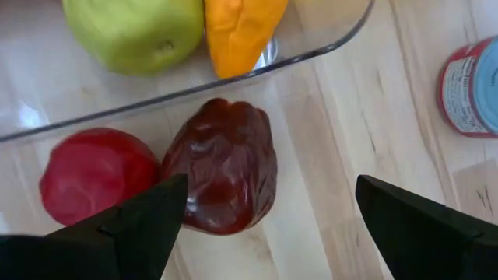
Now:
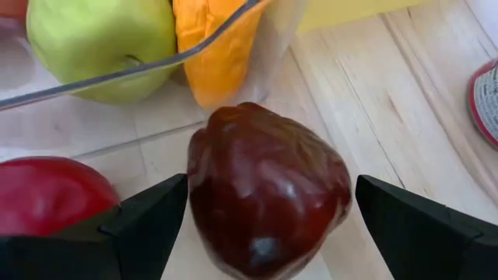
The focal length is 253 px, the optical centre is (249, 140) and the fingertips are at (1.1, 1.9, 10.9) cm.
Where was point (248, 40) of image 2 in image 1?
[270, 31]
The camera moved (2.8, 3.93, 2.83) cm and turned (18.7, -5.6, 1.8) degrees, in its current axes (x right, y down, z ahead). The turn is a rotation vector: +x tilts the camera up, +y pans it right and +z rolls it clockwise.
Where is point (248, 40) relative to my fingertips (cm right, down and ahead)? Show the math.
Same point in image 1: (270, 31)
Lens distortion: small
Corrected for the turn = (270, 31) rotated by (-18.7, 5.6, -1.8) degrees = (291, 118)
Shift in y = 118 - 40 = 78 px
Pixels from centre = 118 - 140 = -22 px
Depth = (focal length * move down - pixels from centre * move ahead) / shift = (253 * 3.93 - (-22) * 2.83) / 78 = (994.29 - (-62.26)) / 78 = 1056.55 / 78 = 13.5 cm
Right of the camera = (x - centre x) * depth / focal length = (248 - 249) * 13.5 / 253 = -0.1 cm
Down from the camera = (y - centre y) * depth / focal length = (40 - 140) * 13.5 / 253 = -5.3 cm
From the fingertips = (right, down, depth) - fingertips = (-0.1, -5.3, 13.5) - (1.1, 1.9, 10.9) = (-1.2, -7.2, 2.6) cm
Between the fingers? no
